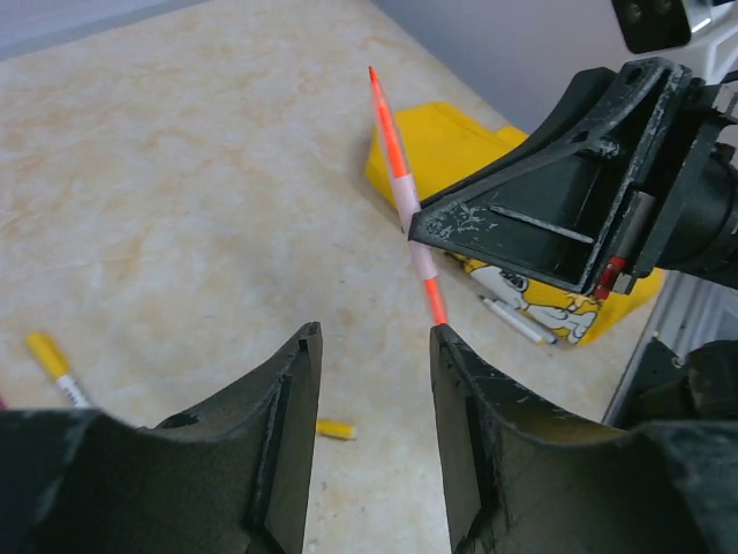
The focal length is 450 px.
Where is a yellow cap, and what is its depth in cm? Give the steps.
Location: (42, 345)
Endpoints: (33, 332), (62, 376)
Size in the image = sqrt((62 - 33)^2 + (376 - 332)^2) = 53 px
Physical size: about 4.1 cm
Depth = focal length * physical size / size in the image = 450 * 4.1 / 53 = 34.8 cm
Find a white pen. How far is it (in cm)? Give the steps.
Location: (505, 312)
Endpoints: (479, 296), (552, 343)
Size in the image = sqrt((552 - 479)^2 + (343 - 296)^2) = 87 px
Physical size: about 9.8 cm
Depth = focal length * physical size / size in the image = 450 * 9.8 / 87 = 50.7 cm
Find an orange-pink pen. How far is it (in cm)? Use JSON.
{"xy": [400, 178], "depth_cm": 19.4}
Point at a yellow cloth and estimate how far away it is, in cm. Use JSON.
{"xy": [450, 147], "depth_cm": 54.5}
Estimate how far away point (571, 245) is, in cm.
20.4
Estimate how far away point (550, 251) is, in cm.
20.7
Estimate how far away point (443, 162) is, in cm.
52.3
